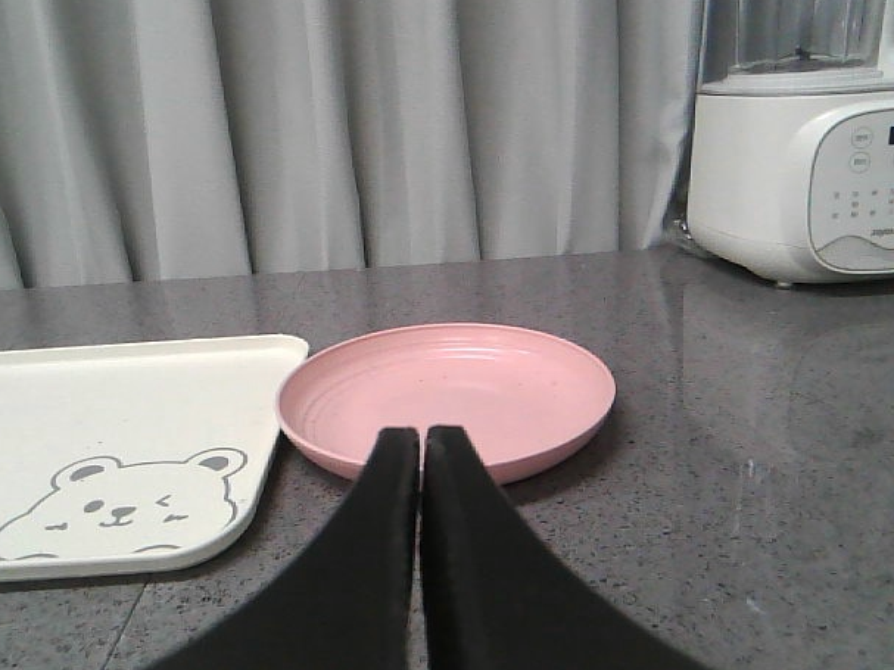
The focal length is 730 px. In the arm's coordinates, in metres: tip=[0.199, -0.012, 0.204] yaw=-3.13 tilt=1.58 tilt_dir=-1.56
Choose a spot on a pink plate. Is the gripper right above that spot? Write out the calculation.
Pink plate: pixel (447, 388)
Spot straight below the gripper: below the image
Gap right in the image ≈ 0.011 m
Gap up in the image ≈ 0.319 m
Image right, in the arm's axes = (cos(yaw), sin(yaw)) = (cos(-3.13), sin(-3.13)) = (-1.000, -0.012)
Image up, in the arm's axes = (-sin(yaw), cos(yaw)) = (0.012, -1.000)
Move = gap right × image right + gap up × image up = 0.011 × (-1.000, -0.012) + 0.319 × (0.012, -1.000) = (-0.007, -0.319) m
Target = tip + move = (0.199, -0.012) + (-0.007, -0.319) = (0.192, -0.331) m
Distance to move = √((-0.007)² + (-0.319)²) = 0.319 m
Lined up (within 0.02 m)? 0.319 ≥ 0.02, so no
